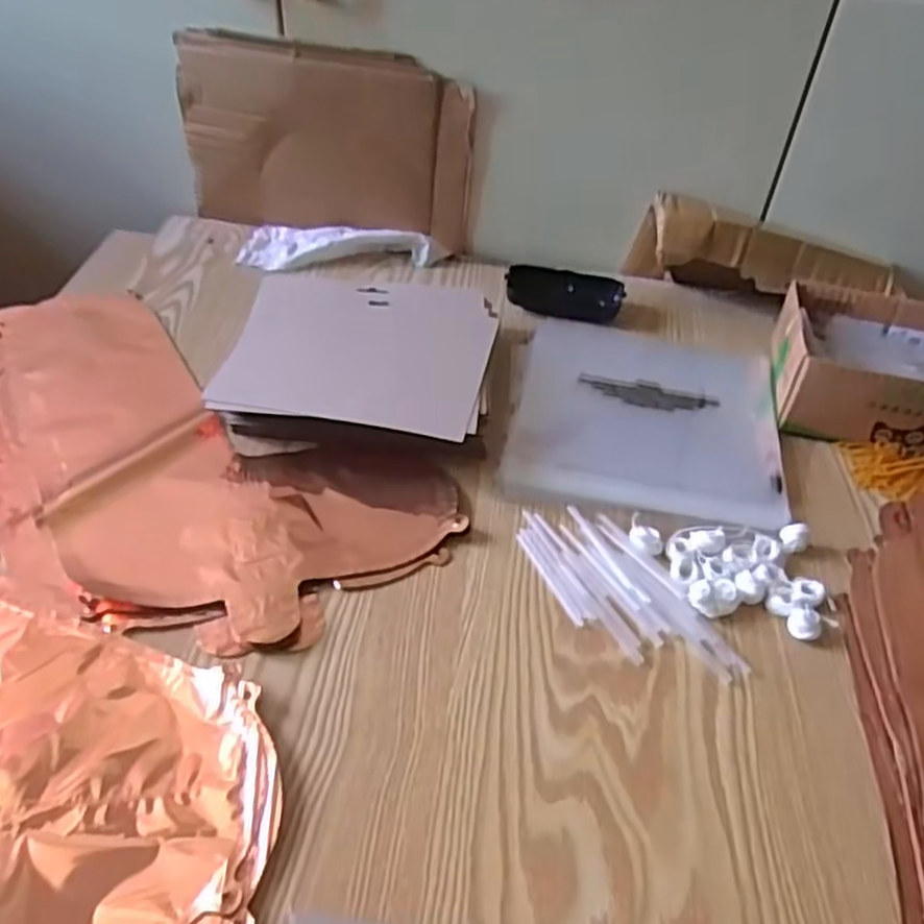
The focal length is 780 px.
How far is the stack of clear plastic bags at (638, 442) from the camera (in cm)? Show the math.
Opposite edges: (500, 458), (788, 497)
True size ≈ 23.5 cm
Size in pixels = √((788 − 500)² + (497 − 458)²) = 291 px
Distance from the camera = focal length × true size ÷ size in pixels = 780 × 23.5 ÷ 291 = 63.0 cm
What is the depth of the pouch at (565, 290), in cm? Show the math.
Opposite edges: (505, 286), (622, 303)
True size ≈ 11.1 cm
Size in pixels = √((622 − 505)² + (303 − 286)²) = 118 px
Distance from the camera = focal length × true size ÷ size in pixels = 780 × 11.1 ÷ 118 = 73.4 cm
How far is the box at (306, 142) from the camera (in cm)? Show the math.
Opposite edges: (180, 115), (472, 157)
True size ≈ 28.2 cm
Size in pixels = √((472 − 180)² + (157 − 115)²) = 295 px
Distance from the camera = focal length × true size ÷ size in pixels = 780 × 28.2 ÷ 295 = 74.6 cm
